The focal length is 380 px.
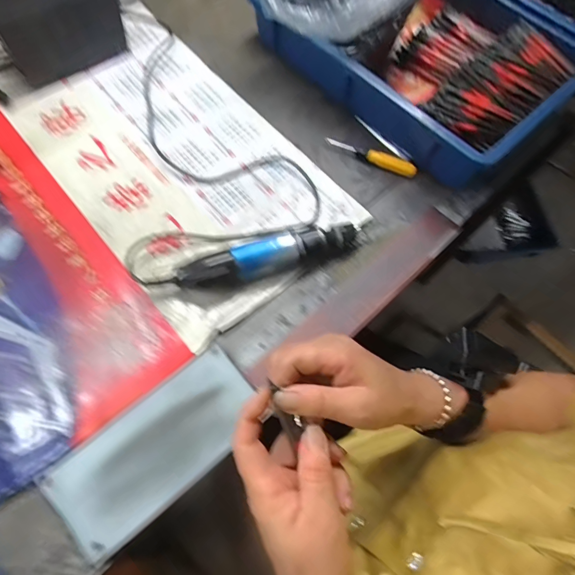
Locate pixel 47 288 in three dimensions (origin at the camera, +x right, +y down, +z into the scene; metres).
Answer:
(-0.273, 0.001, 0.437)

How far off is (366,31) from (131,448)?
57.0cm

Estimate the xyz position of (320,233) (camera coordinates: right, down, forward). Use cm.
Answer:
(3.8, -6.1, 43.7)

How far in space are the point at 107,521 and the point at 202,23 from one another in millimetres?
701

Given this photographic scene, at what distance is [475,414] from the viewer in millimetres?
315

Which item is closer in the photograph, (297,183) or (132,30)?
(297,183)

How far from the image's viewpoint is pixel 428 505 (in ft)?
0.974

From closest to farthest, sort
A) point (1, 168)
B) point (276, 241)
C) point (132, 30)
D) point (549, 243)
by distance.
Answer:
point (276, 241)
point (1, 168)
point (132, 30)
point (549, 243)

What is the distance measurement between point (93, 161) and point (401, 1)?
0.455 metres

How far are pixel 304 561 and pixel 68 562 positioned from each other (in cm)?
23.2

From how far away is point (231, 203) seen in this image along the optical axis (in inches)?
19.51

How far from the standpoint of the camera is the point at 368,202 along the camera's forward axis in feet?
1.645

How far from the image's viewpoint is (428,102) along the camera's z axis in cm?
48.1

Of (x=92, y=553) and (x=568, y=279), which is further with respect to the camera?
(x=568, y=279)

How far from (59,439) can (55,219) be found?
25.9 centimetres

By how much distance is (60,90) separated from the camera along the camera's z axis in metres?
0.556

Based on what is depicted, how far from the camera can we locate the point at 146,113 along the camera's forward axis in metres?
0.549

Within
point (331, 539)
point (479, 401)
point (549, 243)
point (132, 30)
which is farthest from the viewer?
point (549, 243)

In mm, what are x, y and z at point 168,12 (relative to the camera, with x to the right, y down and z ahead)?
(-191, -444, 620)

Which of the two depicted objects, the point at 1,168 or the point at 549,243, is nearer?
the point at 1,168

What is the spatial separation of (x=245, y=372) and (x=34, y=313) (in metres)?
0.244

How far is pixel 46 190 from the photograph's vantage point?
48.9 centimetres

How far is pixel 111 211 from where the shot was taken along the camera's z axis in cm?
48.1
